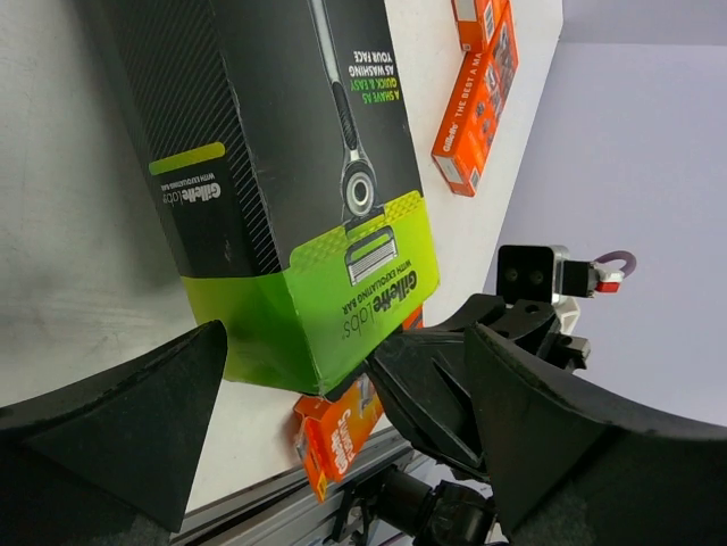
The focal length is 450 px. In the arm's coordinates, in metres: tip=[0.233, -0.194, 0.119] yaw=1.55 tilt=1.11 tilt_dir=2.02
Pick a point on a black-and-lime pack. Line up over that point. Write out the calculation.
Black-and-lime pack: at (264, 105)
Spot straight below the gripper: (145, 262)
Error right in the image ≈ -0.003 m
Error up in the image ≈ 0.069 m
Image right, in the arm's axes = (cos(yaw), sin(yaw)) = (cos(1.55), sin(1.55)) = (0.021, 1.000)
Image up, in the arm's axes = (-sin(yaw), cos(yaw)) = (-1.000, 0.021)
Move = error right * image right + error up * image up = -0.003 * (0.021, 1.000) + 0.069 * (-1.000, 0.021) = (-0.069, -0.002) m
New position = tip + move = (0.233, -0.194) + (-0.069, -0.002) = (0.164, -0.196) m
Length of the move = sqrt((-0.069)^2 + (-0.002)^2) = 0.069 m
Lined up to begin with (within 0.02 m)? 0.069 >= 0.02, so no
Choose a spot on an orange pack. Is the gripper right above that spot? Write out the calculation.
Orange pack: at (468, 130)
Spot straight below the gripper: (145, 262)
Error right in the image ≈ 0.334 m
Error up in the image ≈ 0.017 m
Image right, in the arm's axes = (cos(yaw), sin(yaw)) = (cos(1.55), sin(1.55)) = (0.021, 1.000)
Image up, in the arm's axes = (-sin(yaw), cos(yaw)) = (-1.000, 0.021)
Move = error right * image right + error up * image up = 0.334 * (0.021, 1.000) + 0.017 * (-1.000, 0.021) = (-0.010, 0.334) m
New position = tip + move = (0.233, -0.194) + (-0.010, 0.334) = (0.223, 0.140) m
Length of the move = sqrt((-0.010)^2 + 0.334^2) = 0.334 m
Lined up (within 0.02 m)? 0.334 >= 0.02, so no
